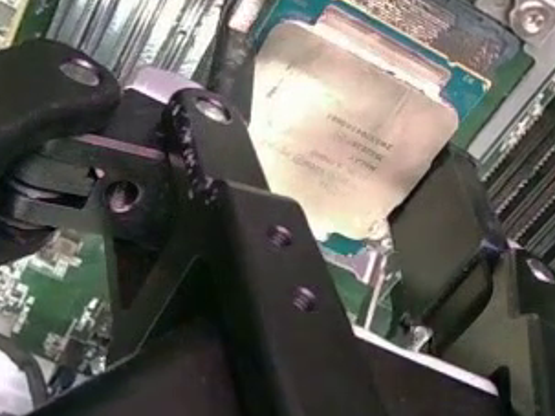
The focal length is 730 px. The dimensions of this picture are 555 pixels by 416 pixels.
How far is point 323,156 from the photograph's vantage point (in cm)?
15.2

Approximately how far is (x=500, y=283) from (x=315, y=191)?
5.0 cm

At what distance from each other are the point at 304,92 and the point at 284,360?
0.081 metres

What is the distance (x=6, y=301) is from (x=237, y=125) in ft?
0.497

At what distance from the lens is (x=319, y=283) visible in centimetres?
8.6

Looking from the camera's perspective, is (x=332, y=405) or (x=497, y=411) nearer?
(x=332, y=405)

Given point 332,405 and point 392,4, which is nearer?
point 332,405

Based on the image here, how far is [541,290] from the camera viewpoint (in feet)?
0.394

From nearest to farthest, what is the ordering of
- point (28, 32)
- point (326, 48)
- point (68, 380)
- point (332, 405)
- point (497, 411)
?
point (332, 405) < point (497, 411) < point (326, 48) < point (28, 32) < point (68, 380)

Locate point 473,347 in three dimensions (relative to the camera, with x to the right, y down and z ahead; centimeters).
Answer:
(3.1, 2.2, 11.5)

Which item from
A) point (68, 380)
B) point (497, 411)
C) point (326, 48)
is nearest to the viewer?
point (497, 411)

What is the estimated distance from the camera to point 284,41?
0.451ft

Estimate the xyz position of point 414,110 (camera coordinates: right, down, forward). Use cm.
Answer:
(2.8, -2.0, 14.5)

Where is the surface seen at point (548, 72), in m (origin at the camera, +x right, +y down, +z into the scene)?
(0.069, -0.034, 0.180)

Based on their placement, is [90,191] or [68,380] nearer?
[90,191]

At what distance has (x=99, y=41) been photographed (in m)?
0.181

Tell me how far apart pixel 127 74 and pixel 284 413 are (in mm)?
136

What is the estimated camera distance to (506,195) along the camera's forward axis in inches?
7.91

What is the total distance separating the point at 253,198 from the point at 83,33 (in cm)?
10.6

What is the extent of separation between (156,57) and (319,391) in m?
0.130

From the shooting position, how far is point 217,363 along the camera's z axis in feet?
0.256

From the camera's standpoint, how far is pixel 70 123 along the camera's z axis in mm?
101

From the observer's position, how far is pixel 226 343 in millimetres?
80
